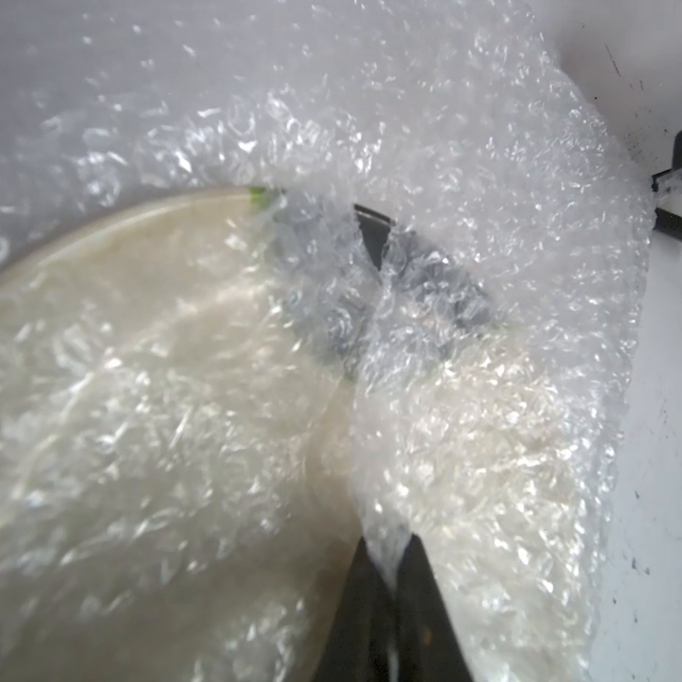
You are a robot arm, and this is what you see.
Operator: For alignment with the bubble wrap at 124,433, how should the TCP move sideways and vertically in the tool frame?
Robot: 5.0 centimeters to the left; 3.6 centimeters up
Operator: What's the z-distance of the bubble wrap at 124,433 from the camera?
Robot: about 7.7 centimeters
